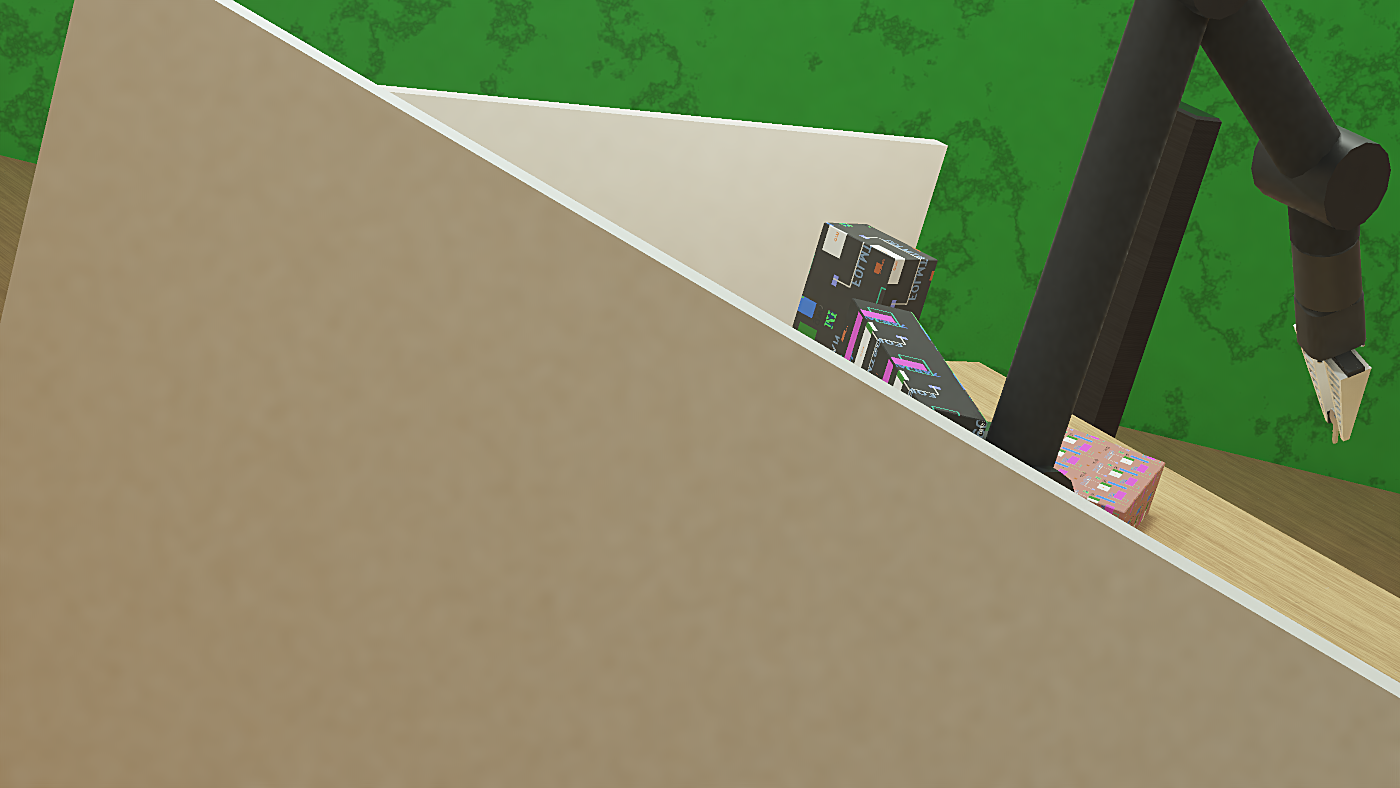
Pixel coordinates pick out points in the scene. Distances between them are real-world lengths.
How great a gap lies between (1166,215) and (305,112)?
6.768 ft

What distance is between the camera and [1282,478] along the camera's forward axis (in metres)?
6.142

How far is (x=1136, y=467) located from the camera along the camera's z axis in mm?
3065

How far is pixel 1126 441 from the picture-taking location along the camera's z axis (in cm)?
607.5

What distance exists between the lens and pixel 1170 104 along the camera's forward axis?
2526 mm

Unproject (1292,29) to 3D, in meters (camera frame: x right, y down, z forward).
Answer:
(1.114, -0.685, 5.953)

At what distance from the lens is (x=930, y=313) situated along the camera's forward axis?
6.051m

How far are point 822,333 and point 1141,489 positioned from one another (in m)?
0.364

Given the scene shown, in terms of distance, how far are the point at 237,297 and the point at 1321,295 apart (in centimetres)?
94.6

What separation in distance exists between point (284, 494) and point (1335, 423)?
1.021 meters

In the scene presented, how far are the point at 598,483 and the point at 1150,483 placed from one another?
3.465 feet

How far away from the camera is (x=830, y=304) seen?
3.137 meters

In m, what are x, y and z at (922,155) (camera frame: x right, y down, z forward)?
(0.249, -0.267, 3.539)

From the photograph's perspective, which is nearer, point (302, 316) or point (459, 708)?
point (459, 708)

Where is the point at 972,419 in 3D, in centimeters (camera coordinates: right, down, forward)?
(21.7, 2.0, 252.6)

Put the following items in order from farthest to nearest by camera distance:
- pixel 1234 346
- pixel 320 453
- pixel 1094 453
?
pixel 1234 346
pixel 1094 453
pixel 320 453

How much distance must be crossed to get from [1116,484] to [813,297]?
1.219 ft

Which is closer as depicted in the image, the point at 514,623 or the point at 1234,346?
the point at 514,623

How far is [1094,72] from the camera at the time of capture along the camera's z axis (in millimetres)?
5935

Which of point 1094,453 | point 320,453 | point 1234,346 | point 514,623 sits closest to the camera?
point 514,623

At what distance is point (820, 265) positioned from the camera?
3.145 m

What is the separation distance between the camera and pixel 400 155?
2.275 meters

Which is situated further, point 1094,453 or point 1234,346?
point 1234,346
